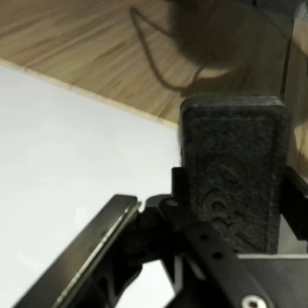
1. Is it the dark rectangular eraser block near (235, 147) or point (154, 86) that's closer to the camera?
the dark rectangular eraser block near (235, 147)
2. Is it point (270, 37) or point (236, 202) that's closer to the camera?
point (236, 202)
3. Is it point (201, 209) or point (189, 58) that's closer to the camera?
point (201, 209)
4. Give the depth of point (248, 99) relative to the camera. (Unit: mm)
156 millimeters
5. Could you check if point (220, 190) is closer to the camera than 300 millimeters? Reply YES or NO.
YES
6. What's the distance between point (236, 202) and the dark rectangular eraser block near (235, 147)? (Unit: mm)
29 millimeters
